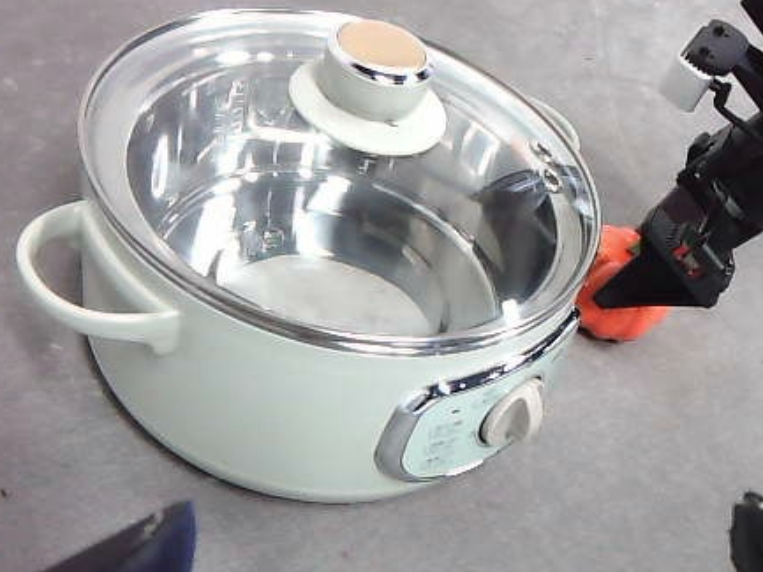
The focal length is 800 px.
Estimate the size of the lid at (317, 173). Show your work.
True span ≈ 23.6 cm
Edges: (83, 105), (592, 254)
Span in the image = sqrt((592 - 83)^2 + (254 - 105)^2) = 530 px
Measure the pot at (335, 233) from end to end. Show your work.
True span ≈ 22.3 cm
Edges: (79, 146), (554, 365)
Span in the image = sqrt((554 - 79)^2 + (365 - 146)^2) = 523 px
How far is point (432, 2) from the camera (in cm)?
80.0
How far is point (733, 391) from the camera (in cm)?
55.4
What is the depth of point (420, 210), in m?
0.49
